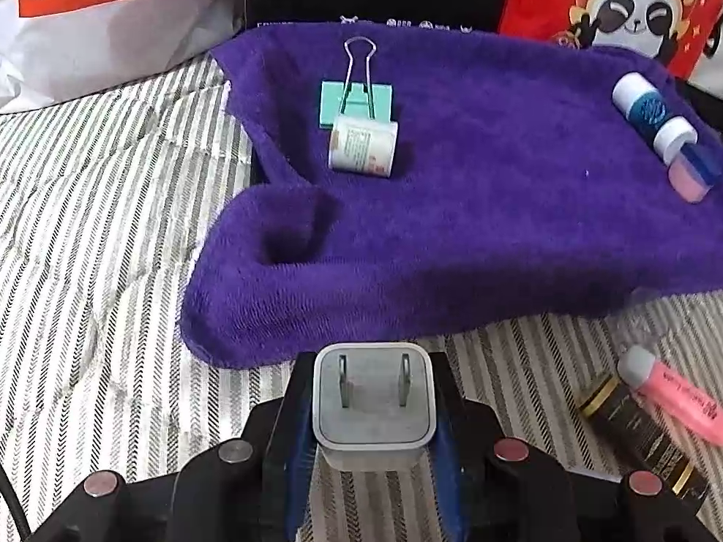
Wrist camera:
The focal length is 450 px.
If the green binder clip at (356,99) slides right in the image, does the sideways gap between it and the blue-and-white tube at (645,110) get smaller? -> yes
Suppose you stand behind the camera facing the same way. Which shoulder, left or right, is the dark tube at (642,431) farther from? -> left
Which way, left or right in the camera's view, would the blue-and-white tube at (645,110) move if kicked on the side turned toward the small white bottle at (364,146)? -> right
If someone behind the camera can't find the green binder clip at (356,99), should I say check to the left or right of the pink tube at (682,399)? -> left
If this photo were printed and then turned round through a full circle, which side would the purple towel at (495,212) be on, right or left? -> right
If a sonar at the camera pinged, whose echo would come back last, the pink tube at (682,399) or the green binder clip at (356,99)? -> the green binder clip
